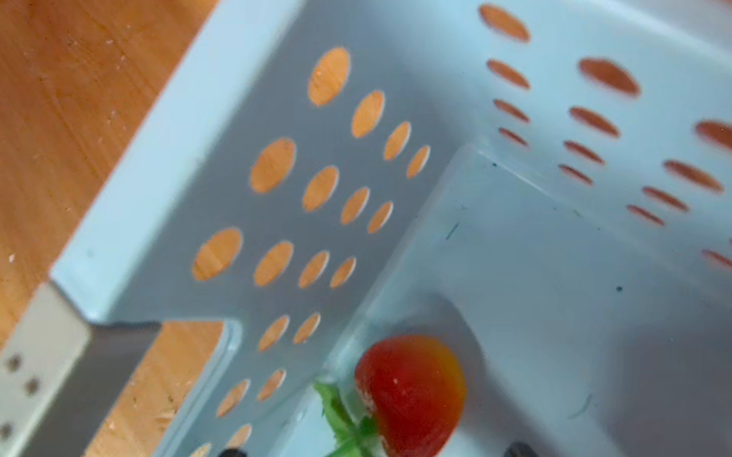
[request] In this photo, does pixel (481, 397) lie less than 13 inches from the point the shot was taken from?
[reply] yes
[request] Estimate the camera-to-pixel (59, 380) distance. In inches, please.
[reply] roughly 2.8 inches
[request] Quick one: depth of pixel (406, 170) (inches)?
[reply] roughly 4.7 inches
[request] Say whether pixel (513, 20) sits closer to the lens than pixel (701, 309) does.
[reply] yes
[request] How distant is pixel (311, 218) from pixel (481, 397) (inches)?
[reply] roughly 2.6 inches
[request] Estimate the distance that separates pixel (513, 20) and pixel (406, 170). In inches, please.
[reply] roughly 2.2 inches
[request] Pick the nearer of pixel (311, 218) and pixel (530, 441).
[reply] pixel (311, 218)
